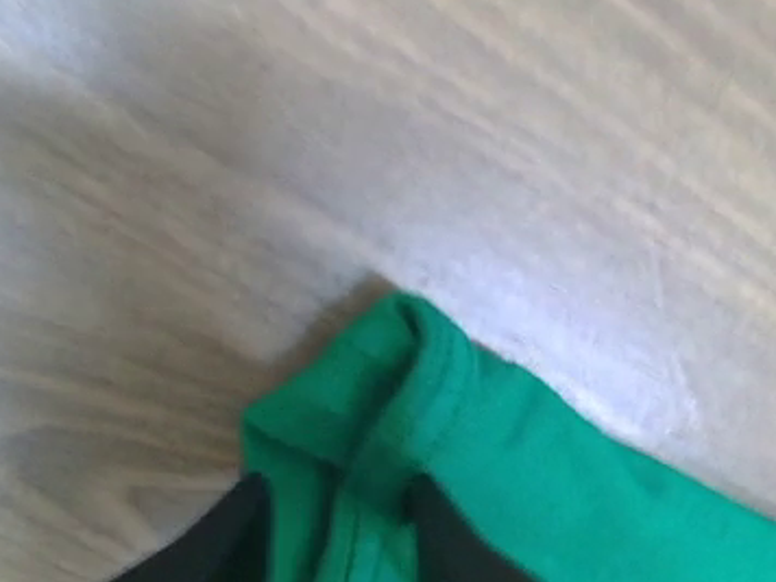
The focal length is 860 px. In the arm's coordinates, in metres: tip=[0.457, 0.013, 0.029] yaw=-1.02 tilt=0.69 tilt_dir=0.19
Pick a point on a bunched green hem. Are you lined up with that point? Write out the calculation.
Bunched green hem: at (347, 576)
Going straight down, the gripper lands at: (324, 462)
Offset right in the picture ~ 0.003 m
Offset up in the picture ~ -0.023 m
Picture right, in the arm's axes = (cos(yaw), sin(yaw)) = (cos(-1.02), sin(-1.02)) = (0.523, -0.852)
Picture up, in the arm's axes = (-sin(yaw), cos(yaw)) = (0.852, 0.523)
Move = offset right * picture right + offset up * picture up = 0.003 * (0.523, -0.852) + (-0.023) * (0.852, 0.523) = (-0.018, -0.015) m
New position = tip + move = (0.457, 0.013) + (-0.018, -0.015) = (0.439, -0.002) m
Distance to move = sqrt((-0.018)**2 + (-0.015)**2) = 0.023 m
Lined up (within 0.02 m)? 0.023 >= 0.02, so no
